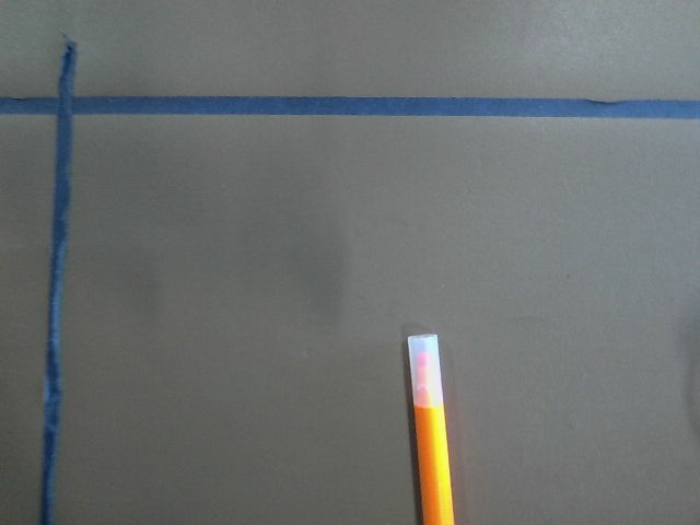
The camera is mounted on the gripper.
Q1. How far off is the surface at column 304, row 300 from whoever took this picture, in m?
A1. 0.282

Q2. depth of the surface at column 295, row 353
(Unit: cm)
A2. 28.1

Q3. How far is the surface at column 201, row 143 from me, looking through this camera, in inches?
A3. 11.3

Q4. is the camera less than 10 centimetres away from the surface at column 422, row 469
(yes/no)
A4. No.

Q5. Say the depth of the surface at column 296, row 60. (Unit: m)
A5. 0.285

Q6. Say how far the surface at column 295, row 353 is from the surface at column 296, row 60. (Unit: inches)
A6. 6.4

